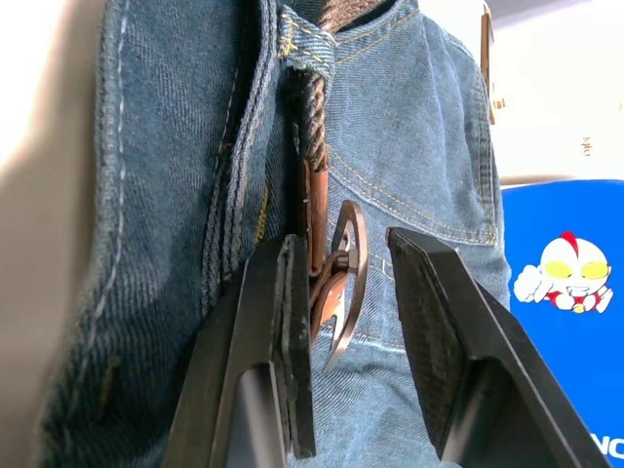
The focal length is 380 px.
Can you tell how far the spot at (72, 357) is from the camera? approx. 2.4 inches
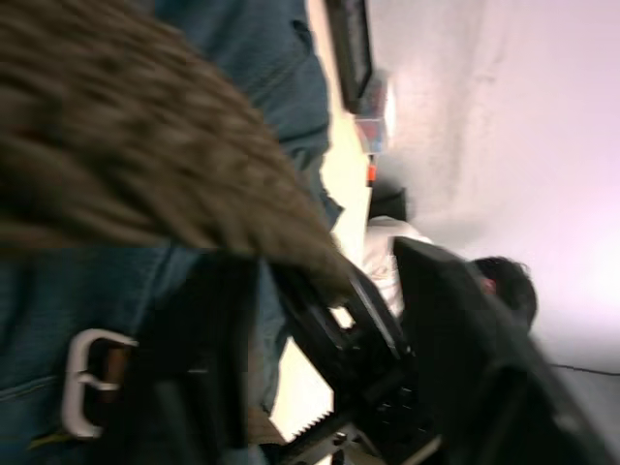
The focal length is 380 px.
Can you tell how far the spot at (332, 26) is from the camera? approx. 18.2 inches
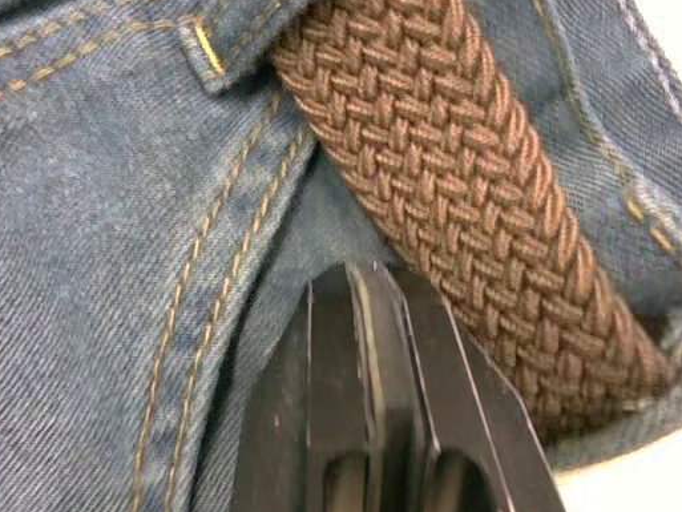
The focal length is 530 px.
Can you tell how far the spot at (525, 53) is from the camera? approx. 3.4 inches
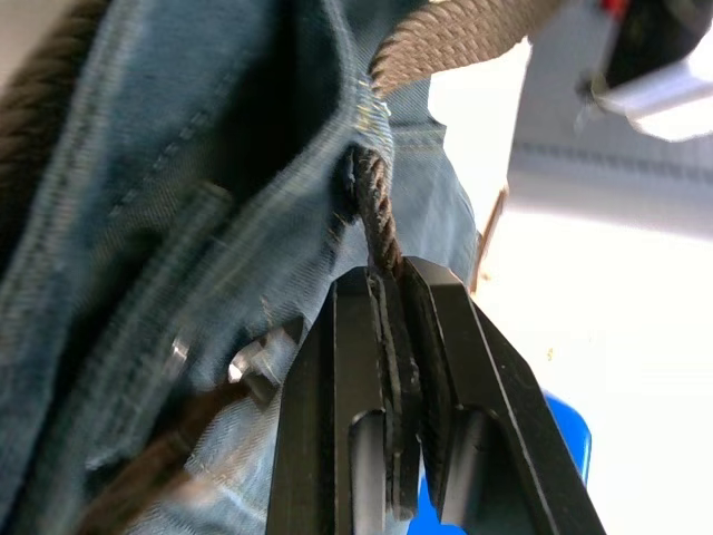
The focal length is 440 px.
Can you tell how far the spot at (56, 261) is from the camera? approx. 2.6 inches
